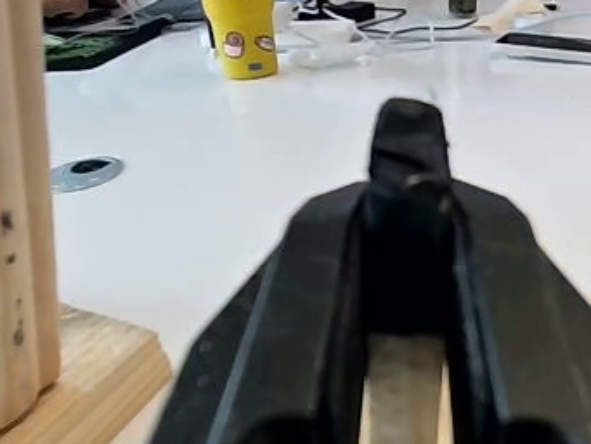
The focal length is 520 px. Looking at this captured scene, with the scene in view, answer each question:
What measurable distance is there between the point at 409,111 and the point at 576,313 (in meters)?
0.05

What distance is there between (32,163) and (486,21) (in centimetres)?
66.3

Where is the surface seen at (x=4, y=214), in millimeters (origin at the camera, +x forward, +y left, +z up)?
(165, 80, 3)

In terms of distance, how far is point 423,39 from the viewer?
0.66 meters

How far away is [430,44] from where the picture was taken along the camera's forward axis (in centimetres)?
62.7

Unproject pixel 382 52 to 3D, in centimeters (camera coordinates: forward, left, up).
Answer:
(61.3, -10.3, 20.4)

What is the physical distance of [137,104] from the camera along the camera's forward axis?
0.52m

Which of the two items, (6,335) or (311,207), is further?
(6,335)

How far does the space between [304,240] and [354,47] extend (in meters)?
0.62

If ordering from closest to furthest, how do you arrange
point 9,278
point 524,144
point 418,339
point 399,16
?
point 418,339
point 9,278
point 524,144
point 399,16

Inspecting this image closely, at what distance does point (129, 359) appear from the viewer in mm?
210

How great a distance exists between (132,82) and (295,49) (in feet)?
0.64

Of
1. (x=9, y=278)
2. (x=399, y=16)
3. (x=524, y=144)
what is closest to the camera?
(x=9, y=278)

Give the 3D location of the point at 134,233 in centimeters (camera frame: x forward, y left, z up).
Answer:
(31.7, 8.8, -0.5)

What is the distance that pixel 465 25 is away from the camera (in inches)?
27.71

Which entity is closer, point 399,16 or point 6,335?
point 6,335

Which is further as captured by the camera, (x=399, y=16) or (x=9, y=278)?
(x=399, y=16)

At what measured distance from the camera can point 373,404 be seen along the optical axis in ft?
0.30

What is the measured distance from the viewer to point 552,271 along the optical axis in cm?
6.5

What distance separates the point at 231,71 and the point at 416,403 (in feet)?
1.75

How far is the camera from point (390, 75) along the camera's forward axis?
53.6 cm

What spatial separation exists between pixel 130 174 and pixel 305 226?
332 mm

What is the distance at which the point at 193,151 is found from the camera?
413mm
